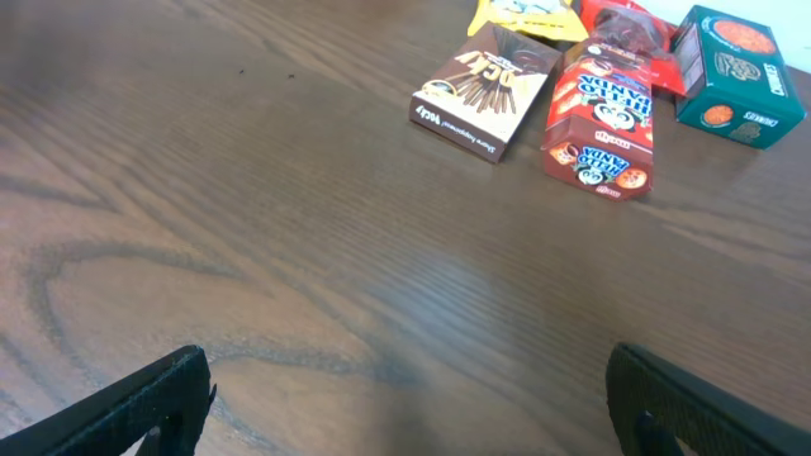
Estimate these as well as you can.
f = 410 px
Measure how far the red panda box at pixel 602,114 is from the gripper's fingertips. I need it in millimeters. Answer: 258
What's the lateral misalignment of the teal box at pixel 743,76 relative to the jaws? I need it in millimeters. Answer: right 287
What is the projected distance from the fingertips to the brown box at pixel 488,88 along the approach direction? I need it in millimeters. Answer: 250
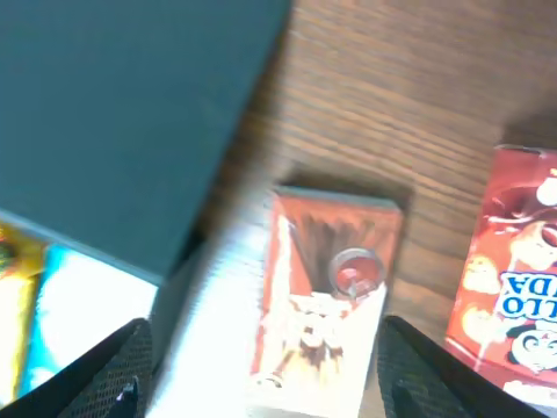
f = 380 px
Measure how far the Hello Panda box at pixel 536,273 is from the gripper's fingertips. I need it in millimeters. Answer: 175
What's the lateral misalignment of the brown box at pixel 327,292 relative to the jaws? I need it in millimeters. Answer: right 41
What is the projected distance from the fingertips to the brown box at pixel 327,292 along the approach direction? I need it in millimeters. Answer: 117
